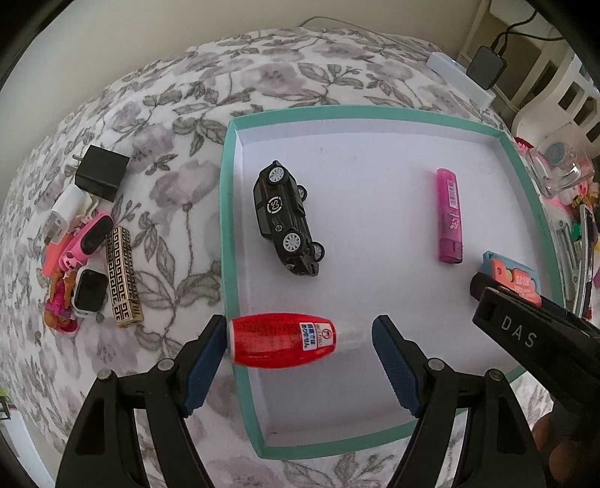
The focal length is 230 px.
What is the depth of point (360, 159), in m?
0.170
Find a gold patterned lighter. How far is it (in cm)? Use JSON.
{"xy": [122, 276], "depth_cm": 13.9}
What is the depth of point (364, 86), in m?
0.201
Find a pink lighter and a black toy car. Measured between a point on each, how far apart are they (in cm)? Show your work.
Pink lighter: at (449, 214), depth ≈ 14.5 cm
Black toy car: at (287, 220), depth ≈ 12.4 cm
Offset across the image ≈ 12.0 cm
Depth offset = 14.5 - 12.4 = 2.1 cm
Distance = √(offset across the image² + depth offset²) = √(12.0² + 2.1²) = 12.2 cm
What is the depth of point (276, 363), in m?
0.096
